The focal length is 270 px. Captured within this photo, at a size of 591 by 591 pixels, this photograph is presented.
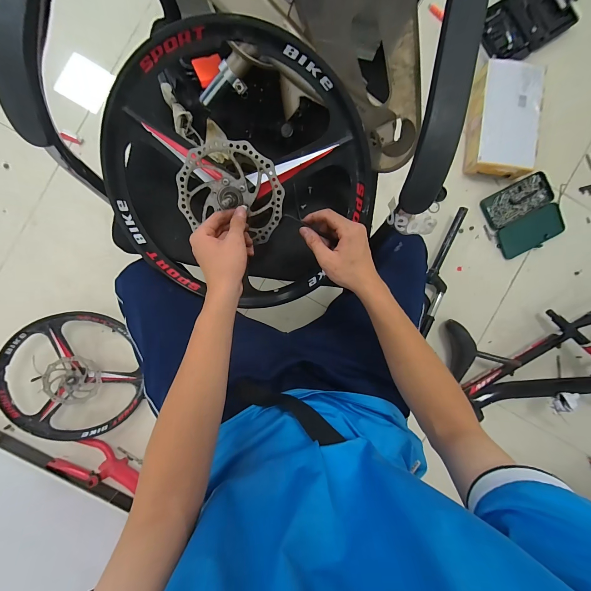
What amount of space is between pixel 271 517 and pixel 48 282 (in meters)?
1.116

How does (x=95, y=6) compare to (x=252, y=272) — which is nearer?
(x=252, y=272)

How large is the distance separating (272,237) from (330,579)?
43.4 centimetres

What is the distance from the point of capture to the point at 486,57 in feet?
2.976

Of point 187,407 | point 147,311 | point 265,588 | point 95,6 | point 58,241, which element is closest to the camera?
point 265,588

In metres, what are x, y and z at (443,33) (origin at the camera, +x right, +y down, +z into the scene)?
(0.173, -0.305, 0.314)

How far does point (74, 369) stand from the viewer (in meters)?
0.849

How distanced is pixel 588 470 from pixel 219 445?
4.893 ft

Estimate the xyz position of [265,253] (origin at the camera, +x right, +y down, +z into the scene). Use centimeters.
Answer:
(-5.6, -7.6, 49.4)

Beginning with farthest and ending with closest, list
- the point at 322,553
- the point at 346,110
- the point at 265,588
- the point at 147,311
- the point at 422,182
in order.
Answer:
the point at 147,311 > the point at 346,110 > the point at 422,182 > the point at 322,553 > the point at 265,588

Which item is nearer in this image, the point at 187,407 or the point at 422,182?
the point at 187,407

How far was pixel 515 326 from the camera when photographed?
1.071m

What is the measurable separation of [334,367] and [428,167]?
1.063 feet

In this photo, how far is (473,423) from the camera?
0.335 metres

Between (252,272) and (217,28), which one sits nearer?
(217,28)

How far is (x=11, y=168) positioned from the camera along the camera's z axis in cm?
91.9

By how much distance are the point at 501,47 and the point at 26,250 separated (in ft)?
5.964

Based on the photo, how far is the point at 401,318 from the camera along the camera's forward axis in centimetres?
36.6

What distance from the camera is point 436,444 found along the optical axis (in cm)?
35.7

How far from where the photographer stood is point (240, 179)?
1.246 ft

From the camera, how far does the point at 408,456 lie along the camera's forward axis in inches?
16.48

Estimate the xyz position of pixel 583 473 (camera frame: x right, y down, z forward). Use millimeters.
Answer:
(1123, 696, 1050)

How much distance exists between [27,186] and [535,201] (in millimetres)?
1771
